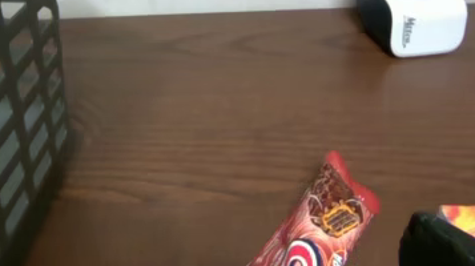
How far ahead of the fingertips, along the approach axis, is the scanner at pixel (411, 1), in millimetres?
378 millimetres.
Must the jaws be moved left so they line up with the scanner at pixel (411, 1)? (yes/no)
no
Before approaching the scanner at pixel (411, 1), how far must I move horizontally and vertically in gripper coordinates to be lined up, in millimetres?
Right: 232 millimetres; down: 53 millimetres.
